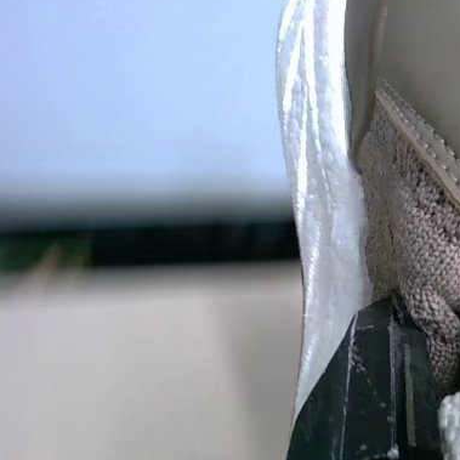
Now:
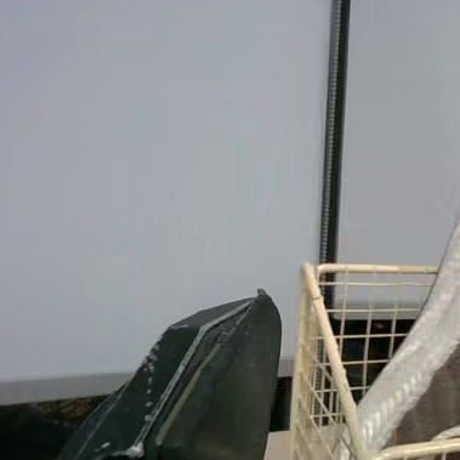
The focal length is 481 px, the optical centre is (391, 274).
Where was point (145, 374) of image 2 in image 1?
on the gripper
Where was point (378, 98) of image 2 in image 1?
out of view
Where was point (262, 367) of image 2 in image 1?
on the gripper
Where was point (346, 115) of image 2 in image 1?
out of view
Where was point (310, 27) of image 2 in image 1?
out of view
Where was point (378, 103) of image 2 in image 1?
out of view
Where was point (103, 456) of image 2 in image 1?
on the gripper
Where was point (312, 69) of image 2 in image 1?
out of view
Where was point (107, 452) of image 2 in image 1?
on the gripper
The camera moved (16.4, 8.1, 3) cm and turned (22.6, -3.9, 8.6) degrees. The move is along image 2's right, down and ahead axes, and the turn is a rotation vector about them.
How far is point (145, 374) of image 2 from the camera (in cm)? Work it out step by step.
Same point in image 1: it moves with the camera, so can't triangulate
Depth by eye ≈ 6.4 cm
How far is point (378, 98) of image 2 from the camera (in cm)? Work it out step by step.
Same point in image 1: out of view, so can't triangulate
Depth by eye ≈ 66.0 cm
